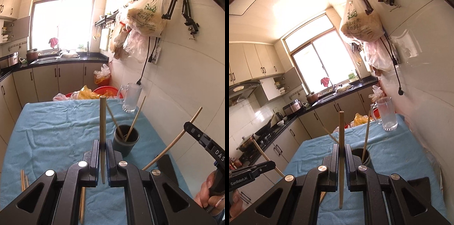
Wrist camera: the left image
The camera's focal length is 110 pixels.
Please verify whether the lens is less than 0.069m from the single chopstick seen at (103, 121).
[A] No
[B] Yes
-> [A]
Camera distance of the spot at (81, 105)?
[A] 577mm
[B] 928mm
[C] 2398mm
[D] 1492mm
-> [A]
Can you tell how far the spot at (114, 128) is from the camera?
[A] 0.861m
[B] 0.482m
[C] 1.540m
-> [B]
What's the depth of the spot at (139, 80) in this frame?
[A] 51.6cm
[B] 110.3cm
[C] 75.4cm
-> [C]
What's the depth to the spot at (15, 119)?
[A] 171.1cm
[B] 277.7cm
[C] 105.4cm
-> [C]
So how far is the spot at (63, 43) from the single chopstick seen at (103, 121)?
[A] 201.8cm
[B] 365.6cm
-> [A]
